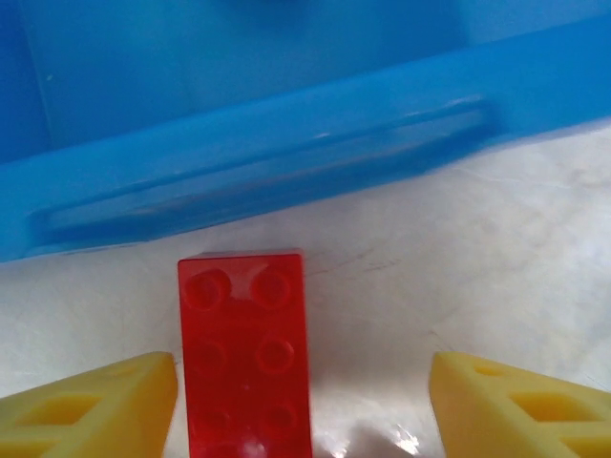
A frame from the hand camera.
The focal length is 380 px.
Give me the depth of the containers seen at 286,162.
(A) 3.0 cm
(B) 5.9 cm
B

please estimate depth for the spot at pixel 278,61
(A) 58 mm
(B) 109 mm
B

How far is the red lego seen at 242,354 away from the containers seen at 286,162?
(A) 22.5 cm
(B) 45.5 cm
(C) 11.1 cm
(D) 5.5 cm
D

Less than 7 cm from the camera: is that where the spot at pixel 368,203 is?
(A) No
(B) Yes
A

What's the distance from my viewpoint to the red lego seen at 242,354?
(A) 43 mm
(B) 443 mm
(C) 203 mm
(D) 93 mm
D

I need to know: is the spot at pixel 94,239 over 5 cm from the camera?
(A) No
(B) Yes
B

